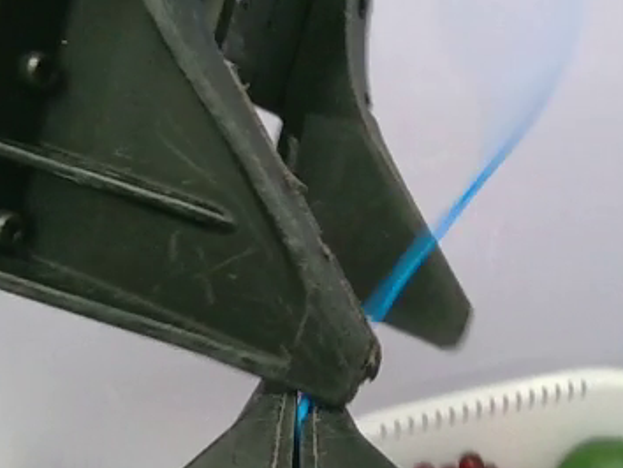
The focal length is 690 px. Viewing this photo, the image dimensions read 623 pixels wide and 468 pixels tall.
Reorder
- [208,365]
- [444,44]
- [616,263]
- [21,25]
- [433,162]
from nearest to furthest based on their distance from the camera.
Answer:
[21,25] < [444,44] < [433,162] < [208,365] < [616,263]

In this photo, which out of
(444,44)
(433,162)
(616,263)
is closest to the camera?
(444,44)

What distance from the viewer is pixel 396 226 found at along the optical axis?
0.206m

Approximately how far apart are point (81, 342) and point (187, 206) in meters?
0.514

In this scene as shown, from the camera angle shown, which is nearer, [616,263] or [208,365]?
[208,365]

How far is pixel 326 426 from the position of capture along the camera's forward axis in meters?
0.108

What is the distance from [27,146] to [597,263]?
65.9 cm

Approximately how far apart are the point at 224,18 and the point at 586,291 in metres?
0.614

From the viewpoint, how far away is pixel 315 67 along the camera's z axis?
0.716ft

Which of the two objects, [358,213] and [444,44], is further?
[444,44]

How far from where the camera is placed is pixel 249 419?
112 millimetres

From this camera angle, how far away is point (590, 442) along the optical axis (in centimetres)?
56.7

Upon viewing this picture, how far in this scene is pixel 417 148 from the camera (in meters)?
0.583

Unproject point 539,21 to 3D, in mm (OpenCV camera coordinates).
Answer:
(177, -164, 554)

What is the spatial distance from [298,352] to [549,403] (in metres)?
0.499

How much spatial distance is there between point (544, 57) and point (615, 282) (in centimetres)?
26.9

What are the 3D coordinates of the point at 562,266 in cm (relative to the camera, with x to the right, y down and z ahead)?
(24.8, 3.3, 68.2)

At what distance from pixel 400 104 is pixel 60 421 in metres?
0.417

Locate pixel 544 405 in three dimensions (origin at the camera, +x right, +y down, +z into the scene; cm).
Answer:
(19.3, 14.2, 55.8)

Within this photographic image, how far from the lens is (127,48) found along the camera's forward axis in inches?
4.98

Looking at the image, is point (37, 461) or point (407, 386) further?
point (407, 386)

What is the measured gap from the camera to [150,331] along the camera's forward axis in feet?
0.409

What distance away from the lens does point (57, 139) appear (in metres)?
0.132
